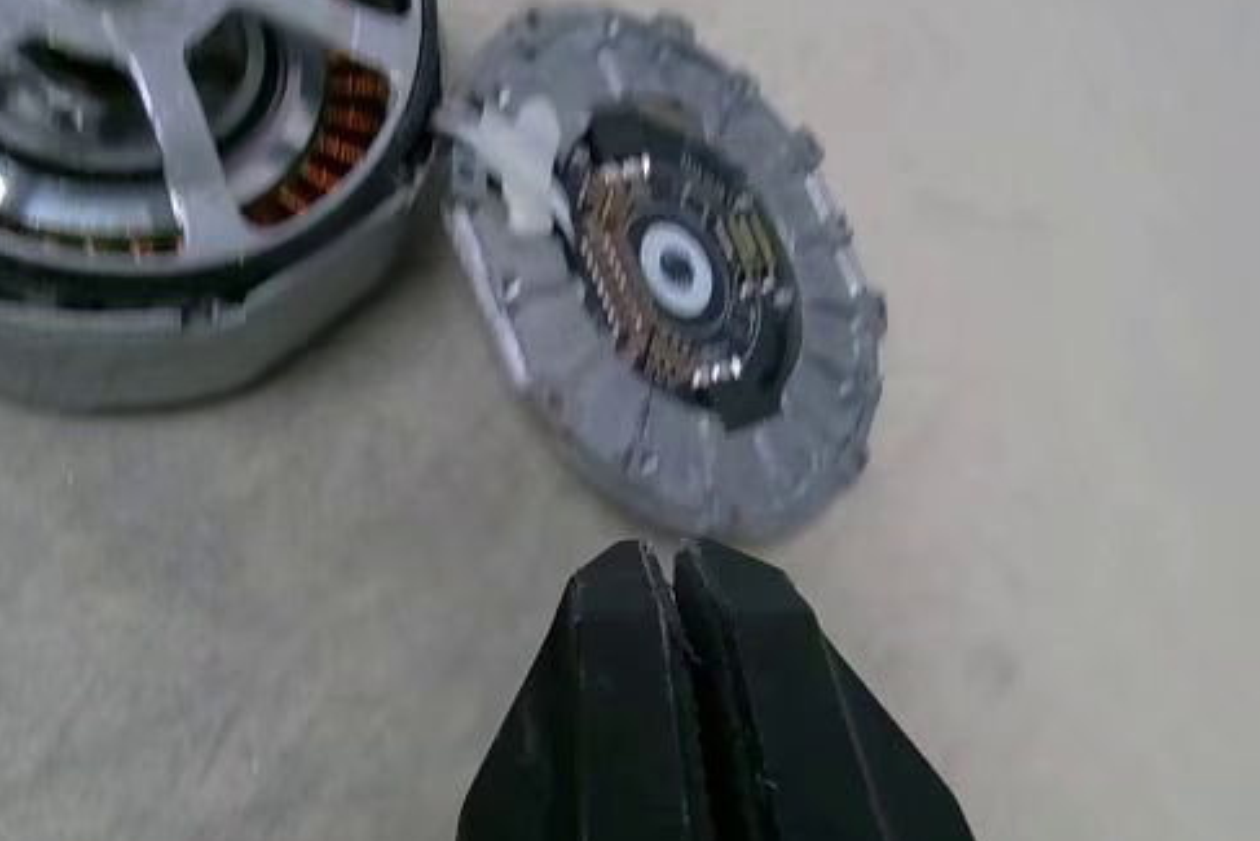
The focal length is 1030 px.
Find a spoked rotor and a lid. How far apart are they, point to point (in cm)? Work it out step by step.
Spoked rotor: at (117, 1), depth ≈ 11.2 cm
Lid: at (673, 283), depth ≈ 15.6 cm
Difference in the image plane ≈ 7.1 cm
Depth difference = 15.6 - 11.2 = 4.4 cm
Total distance = √(difference in the image plane² + depth difference²) = √(7.1² + 4.4²) = 8.4 cm
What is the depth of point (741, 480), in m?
0.152
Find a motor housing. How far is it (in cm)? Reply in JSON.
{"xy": [68, 348], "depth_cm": 11.4}
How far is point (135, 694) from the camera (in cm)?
12.4
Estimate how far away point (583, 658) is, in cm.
7.1
